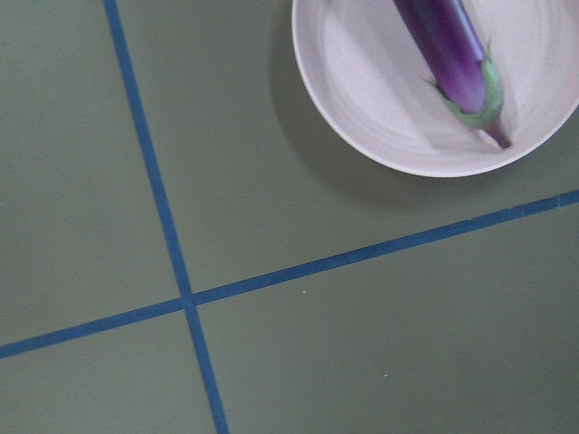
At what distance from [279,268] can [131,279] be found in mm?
121

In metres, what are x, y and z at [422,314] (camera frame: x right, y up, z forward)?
(0.109, -0.078, 0.345)

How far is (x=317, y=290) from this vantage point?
1.128ft

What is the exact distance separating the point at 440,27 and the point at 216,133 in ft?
0.596

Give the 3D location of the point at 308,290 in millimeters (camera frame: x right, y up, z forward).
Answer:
(15, -58, 344)

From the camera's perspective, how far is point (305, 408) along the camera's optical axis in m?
0.349

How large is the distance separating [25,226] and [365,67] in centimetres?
30.2

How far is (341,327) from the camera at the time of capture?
0.345m

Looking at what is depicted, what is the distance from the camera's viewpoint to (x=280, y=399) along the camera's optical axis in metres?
0.348

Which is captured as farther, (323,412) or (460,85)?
(323,412)

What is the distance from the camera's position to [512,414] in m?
0.348

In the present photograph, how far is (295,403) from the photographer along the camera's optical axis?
348mm

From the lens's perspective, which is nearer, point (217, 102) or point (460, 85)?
point (460, 85)

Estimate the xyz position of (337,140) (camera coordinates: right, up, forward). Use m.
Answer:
(0.039, 0.063, 0.338)

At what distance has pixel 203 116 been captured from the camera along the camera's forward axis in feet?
1.109

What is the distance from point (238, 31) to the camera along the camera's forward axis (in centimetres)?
33.5

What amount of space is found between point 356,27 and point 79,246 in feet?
0.928

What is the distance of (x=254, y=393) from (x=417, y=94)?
275mm

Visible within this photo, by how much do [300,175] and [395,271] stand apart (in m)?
0.110

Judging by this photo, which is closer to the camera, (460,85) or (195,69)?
(460,85)

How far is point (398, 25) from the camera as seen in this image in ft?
1.079
